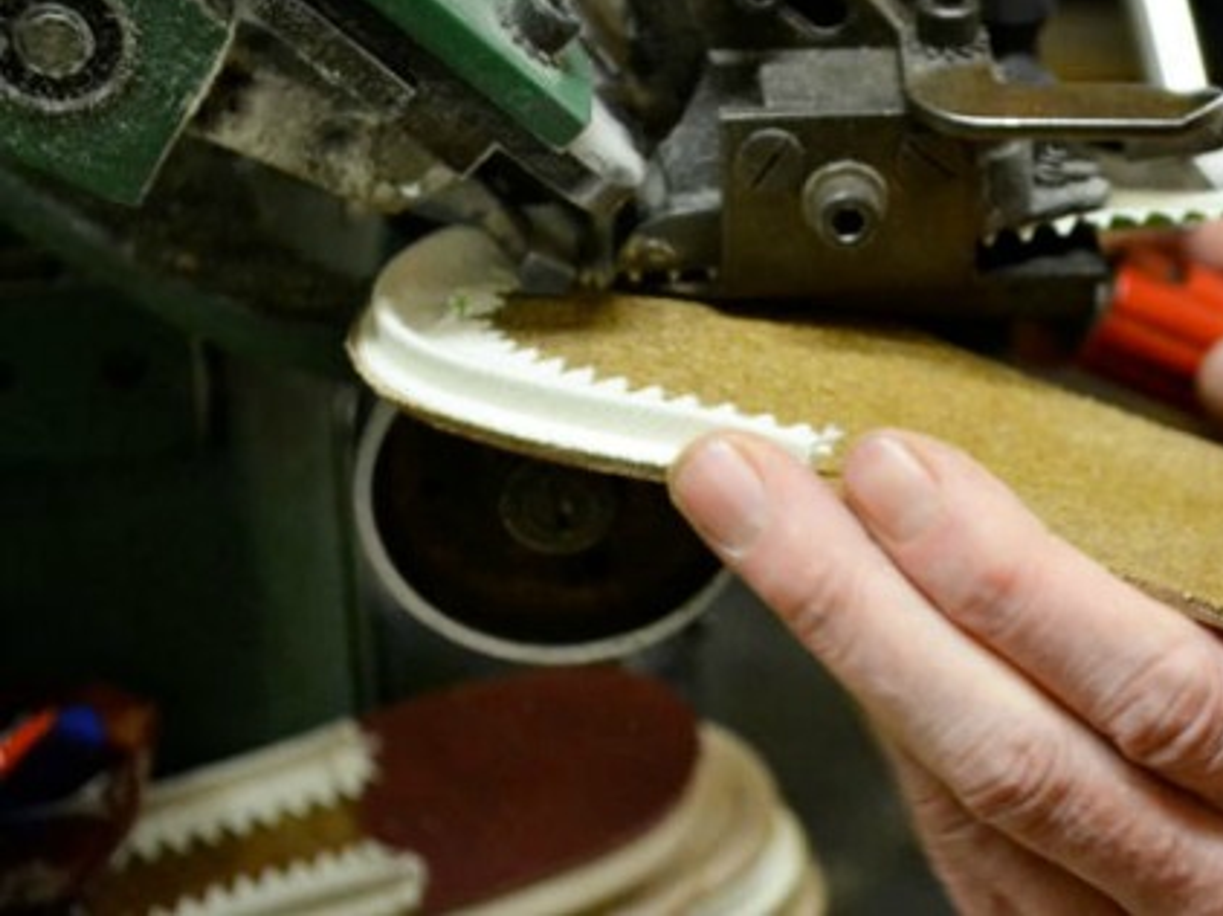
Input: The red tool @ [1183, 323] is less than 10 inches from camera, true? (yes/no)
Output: No.
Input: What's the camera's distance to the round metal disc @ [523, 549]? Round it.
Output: 27 inches.
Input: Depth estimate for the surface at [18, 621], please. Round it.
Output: 29 inches.
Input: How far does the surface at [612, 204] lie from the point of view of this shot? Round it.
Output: 25 inches.
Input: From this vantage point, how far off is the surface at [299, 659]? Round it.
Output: 30 inches.
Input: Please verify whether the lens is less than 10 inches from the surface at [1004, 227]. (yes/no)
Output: No.
